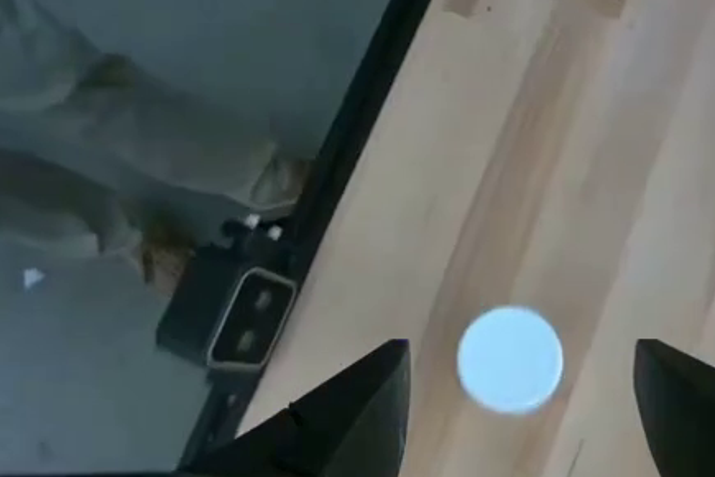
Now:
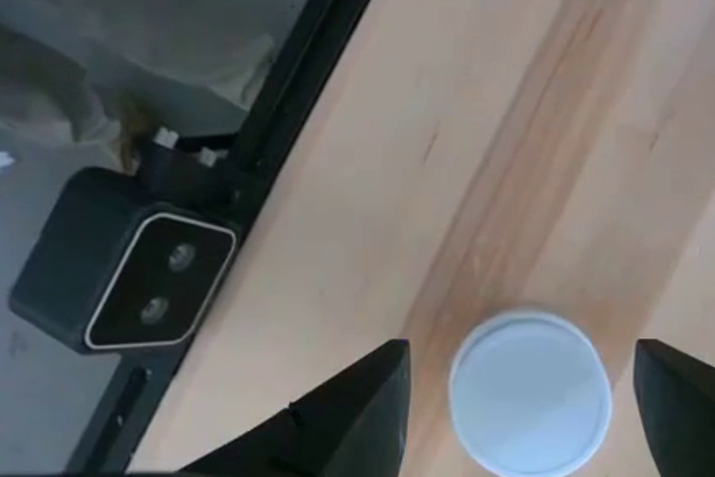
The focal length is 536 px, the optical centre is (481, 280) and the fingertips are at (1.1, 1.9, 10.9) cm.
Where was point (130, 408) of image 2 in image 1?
[218, 427]
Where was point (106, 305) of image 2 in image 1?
[220, 334]
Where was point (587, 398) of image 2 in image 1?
[549, 358]
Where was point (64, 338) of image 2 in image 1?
[195, 359]
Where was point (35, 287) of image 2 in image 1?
[173, 328]
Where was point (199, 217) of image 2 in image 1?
[273, 273]
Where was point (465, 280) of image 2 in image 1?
[464, 303]
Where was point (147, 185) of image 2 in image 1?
[240, 252]
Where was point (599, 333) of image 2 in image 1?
[564, 325]
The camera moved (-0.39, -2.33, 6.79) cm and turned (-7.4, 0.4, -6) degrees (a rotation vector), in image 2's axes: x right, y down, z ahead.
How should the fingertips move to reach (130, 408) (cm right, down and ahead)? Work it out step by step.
Same point in image 1: (218, 427)
Lens distortion: small
Without the rotation = (218, 427) rotated by (7.4, -0.4, 6) degrees = (209, 328)
Disparity in y = 328 - 408 = -80 px
Pixels from centre = 328 - 280 = 48 px
Depth = (focal length × move down - pixels from centre × move ahead) / disparity = (536 × (-2.33) - 48 × 6.79) / (-80) = (-1248.88 - 325.92) / (-80) = -1574.8 / (-80) = 19.7 cm
Right of the camera ≈ -13.0 cm
Down from the camera ≈ 4.8 cm
From the fingertips = (right, down, depth) - fingertips = (-13.0, 4.8, 19.7) - (1.1, 1.9, 10.9) = (-14.1, 2.9, 8.8) cm
Would the fingertips close on that exact spot? no
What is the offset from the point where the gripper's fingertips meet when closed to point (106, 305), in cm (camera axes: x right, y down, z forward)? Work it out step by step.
Same point in image 1: (220, 334)
Lens distortion: small
Without the rotation = (220, 334) rotated by (7.4, -0.4, 6) degrees = (215, 237)
Disparity in x = 215 - 106 = 109 px
Pixels from centre = 215 - 481 = -266 px
Depth = (focal length × move right - pixels from centre × move ahead) / disparity = (536 × (-0.39) - (-266) × 6.79) / 109 = (-209.04 - (-1806.14)) / 109 = 1597.1 / 109 = 14.7 cm
Right of the camera = (x - centre x) × depth / focal length = (106 - 481) × 14.7 / 536 = -10.3 cm
Down from the camera = (y - centre y) × depth / focal length = (305 - 280) × 14.7 / 536 = 0.7 cm
From the fingertips = (right, down, depth) - fingertips = (-10.3, 0.7, 14.7) - (1.1, 1.9, 10.9) = (-11.4, -1.2, 3.8) cm
Would the fingertips close on that exact spot? no
